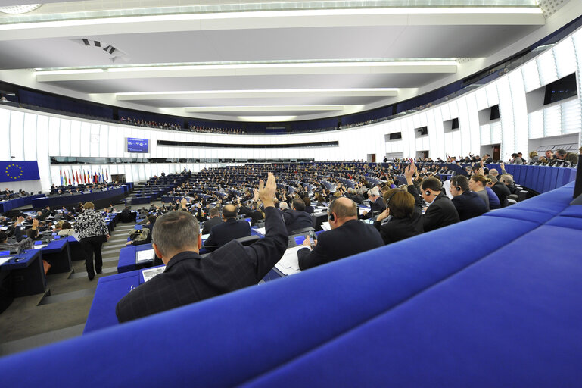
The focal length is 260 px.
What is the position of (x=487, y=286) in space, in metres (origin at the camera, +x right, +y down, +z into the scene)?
(0.51, 0.24, 0.66)

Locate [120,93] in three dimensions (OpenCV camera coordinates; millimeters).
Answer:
(-16883, -9942, 25453)

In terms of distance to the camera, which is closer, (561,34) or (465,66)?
(561,34)

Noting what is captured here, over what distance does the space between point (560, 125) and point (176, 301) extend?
49.9 ft

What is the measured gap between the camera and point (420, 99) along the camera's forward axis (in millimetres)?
23766

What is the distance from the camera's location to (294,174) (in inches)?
1045

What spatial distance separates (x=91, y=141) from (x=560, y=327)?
1174 inches

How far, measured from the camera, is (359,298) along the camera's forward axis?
0.60m

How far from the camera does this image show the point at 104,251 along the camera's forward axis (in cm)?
875

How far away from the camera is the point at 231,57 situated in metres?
15.3

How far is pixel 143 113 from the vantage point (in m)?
29.8

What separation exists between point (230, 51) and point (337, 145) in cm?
2242

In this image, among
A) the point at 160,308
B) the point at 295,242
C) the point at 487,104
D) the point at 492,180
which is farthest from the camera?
the point at 487,104

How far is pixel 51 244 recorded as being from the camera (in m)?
5.66

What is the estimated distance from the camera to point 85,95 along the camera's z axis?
2320cm

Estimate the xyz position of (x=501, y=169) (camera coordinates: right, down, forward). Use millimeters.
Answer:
(7657, -895, 9344)

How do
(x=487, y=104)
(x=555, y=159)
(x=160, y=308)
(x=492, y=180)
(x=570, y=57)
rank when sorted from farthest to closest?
(x=487, y=104) → (x=570, y=57) → (x=555, y=159) → (x=492, y=180) → (x=160, y=308)

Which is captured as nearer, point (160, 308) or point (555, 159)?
point (160, 308)

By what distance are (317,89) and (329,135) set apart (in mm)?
11332

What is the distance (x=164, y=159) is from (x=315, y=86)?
66.9 ft

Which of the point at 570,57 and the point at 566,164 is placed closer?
the point at 566,164

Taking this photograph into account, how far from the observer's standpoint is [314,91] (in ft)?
81.4

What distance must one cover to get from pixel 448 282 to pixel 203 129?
38332 millimetres
